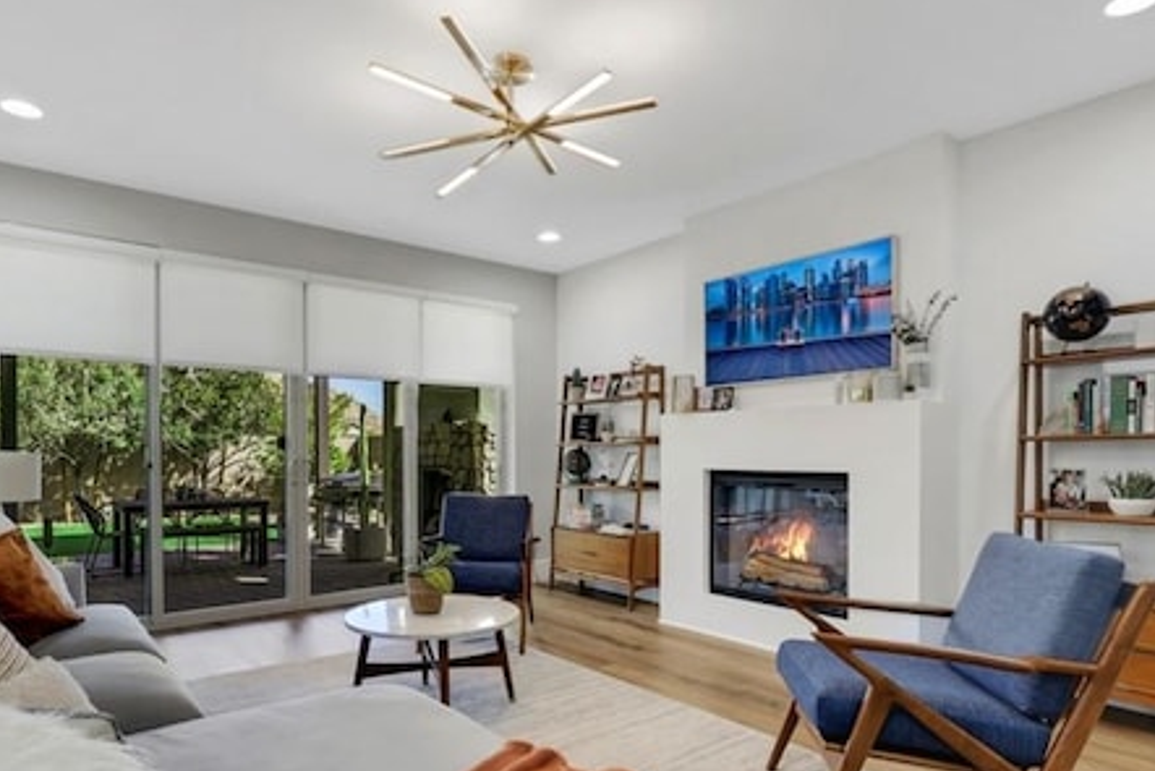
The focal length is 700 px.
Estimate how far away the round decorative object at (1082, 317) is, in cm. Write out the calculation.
Edge pixels: (1041, 314), (1113, 314)
Physical size ≈ 32.2 cm
Size in pixels = 1113 - 1041 = 72 px
Distance = focal length · physical size / size in pixels = 700 · 32.2 / 72 = 313.1 cm
